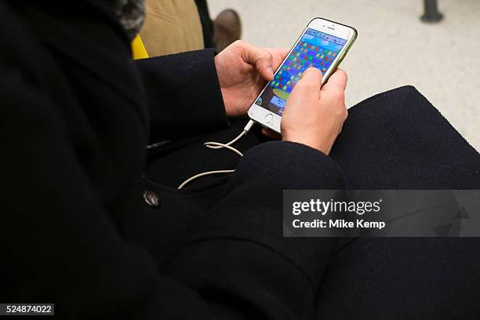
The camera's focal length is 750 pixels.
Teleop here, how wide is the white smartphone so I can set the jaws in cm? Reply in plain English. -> Roughly 5.4 cm.
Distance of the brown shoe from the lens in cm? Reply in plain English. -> Roughly 135.3 cm.
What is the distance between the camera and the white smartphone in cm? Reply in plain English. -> Depth: 88.0 cm.
